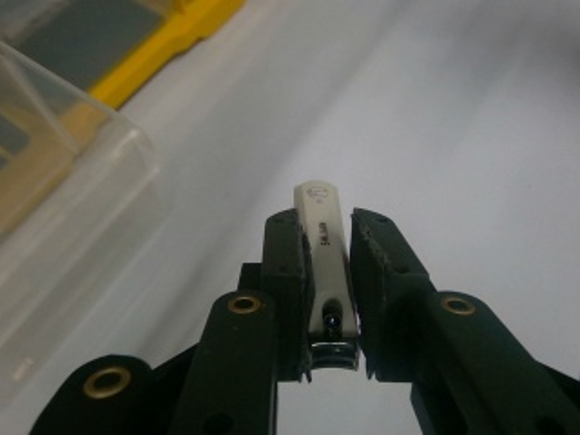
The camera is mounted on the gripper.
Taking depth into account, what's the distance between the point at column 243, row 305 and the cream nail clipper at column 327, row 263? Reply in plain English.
Going straight from the point at column 243, row 305 to the cream nail clipper at column 327, row 263 covers 2.6 cm.
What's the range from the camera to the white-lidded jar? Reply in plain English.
I can't tell, because I don't see any white-lidded jar.
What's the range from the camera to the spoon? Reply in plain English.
I can't find the spoon in this picture.
